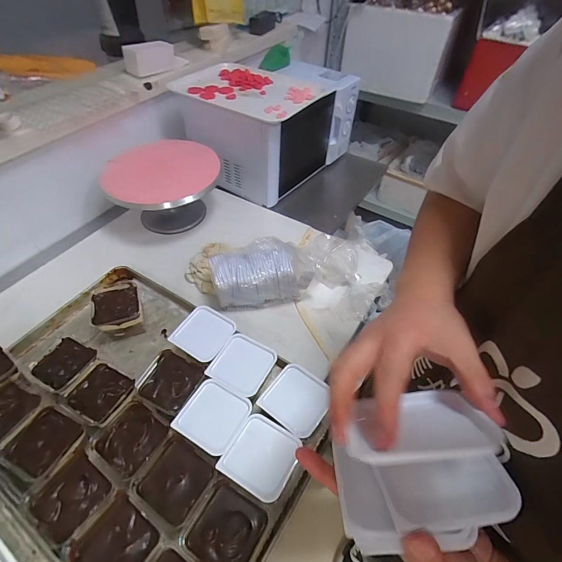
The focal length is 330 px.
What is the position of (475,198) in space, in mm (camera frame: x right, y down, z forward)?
(208, -88, 365)

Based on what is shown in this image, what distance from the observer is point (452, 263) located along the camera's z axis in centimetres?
34.2

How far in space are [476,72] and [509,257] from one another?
1.631 meters

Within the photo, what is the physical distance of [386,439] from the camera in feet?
0.718

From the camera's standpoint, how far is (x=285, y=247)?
0.745 m

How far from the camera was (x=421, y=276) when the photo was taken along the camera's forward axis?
0.343 metres

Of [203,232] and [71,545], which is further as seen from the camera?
[203,232]

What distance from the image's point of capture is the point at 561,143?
0.231 meters

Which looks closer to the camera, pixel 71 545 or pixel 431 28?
pixel 71 545

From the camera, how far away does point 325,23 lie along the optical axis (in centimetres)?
149.5

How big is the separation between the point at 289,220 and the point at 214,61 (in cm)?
56.6

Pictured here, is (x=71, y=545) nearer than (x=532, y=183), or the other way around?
(x=532, y=183)

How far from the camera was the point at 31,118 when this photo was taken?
712 millimetres

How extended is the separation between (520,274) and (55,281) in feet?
2.817

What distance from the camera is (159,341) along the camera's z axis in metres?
0.682

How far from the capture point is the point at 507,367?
10.28 inches

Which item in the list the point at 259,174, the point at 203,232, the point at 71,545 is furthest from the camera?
the point at 259,174

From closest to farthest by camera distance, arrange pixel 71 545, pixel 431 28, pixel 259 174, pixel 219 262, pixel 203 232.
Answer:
pixel 71 545 < pixel 219 262 < pixel 203 232 < pixel 259 174 < pixel 431 28

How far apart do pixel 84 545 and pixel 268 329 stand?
433 millimetres

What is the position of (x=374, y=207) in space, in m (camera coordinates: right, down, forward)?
(0.563, -0.446, 2.046)

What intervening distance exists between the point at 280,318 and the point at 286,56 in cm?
89.9

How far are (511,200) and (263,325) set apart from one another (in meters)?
0.514

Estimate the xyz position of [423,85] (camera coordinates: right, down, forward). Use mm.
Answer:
(618, -853, 1480)
